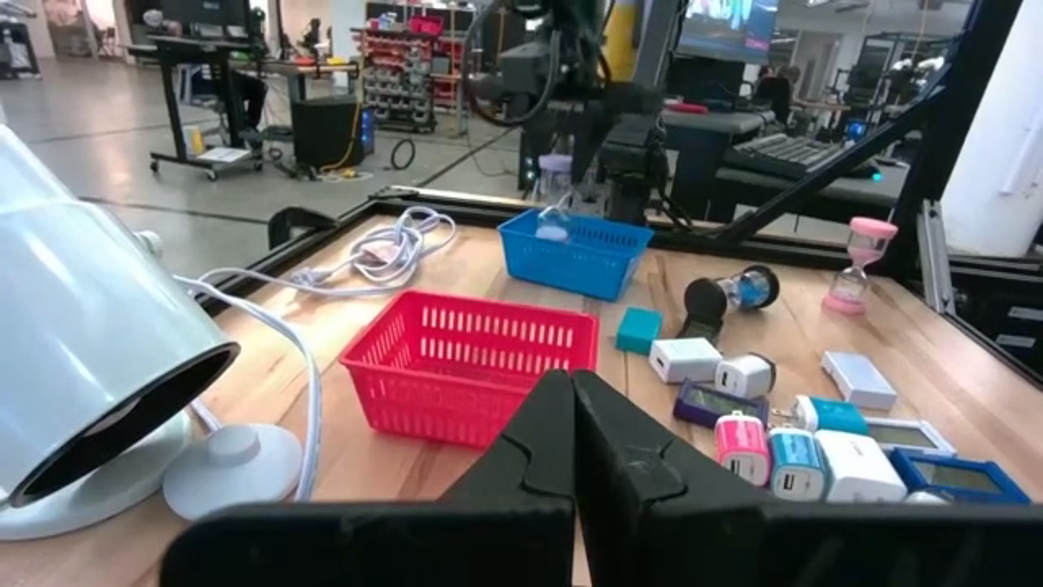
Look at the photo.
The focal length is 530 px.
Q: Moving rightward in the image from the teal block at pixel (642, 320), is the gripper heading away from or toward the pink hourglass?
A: toward
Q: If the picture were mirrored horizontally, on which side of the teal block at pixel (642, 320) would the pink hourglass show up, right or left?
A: left
